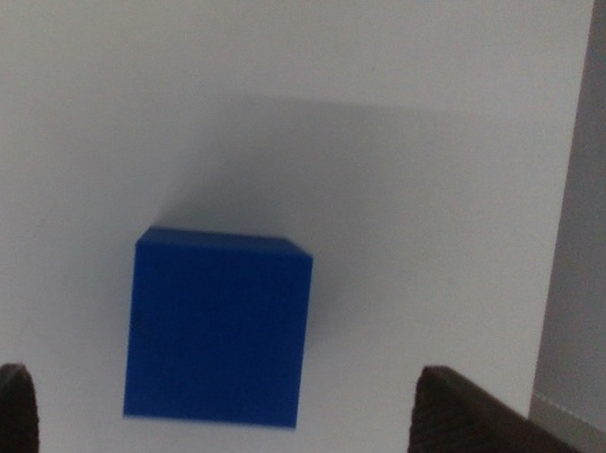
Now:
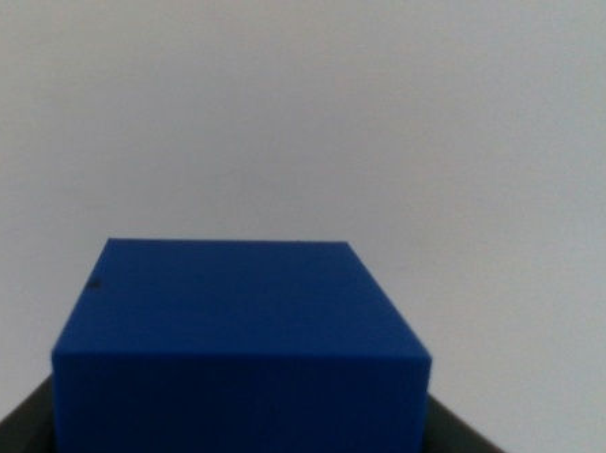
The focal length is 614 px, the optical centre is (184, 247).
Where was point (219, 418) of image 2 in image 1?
moved
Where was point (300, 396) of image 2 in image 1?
moved
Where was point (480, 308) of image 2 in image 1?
out of view
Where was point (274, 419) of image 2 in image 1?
moved
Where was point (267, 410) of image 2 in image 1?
moved
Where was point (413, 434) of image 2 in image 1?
on the gripper
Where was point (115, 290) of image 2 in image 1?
on the gripper
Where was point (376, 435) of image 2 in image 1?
on the gripper
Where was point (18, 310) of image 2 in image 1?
out of view
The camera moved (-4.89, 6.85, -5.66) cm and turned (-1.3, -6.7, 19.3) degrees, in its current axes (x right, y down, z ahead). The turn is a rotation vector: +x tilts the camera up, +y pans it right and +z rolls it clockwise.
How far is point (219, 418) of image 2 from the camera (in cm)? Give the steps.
Match in image 1: it moved, so can't triangulate
Depth: about 8.8 cm
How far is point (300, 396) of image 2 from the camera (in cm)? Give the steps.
Match in image 1: it moved, so can't triangulate
Depth: about 8.8 cm
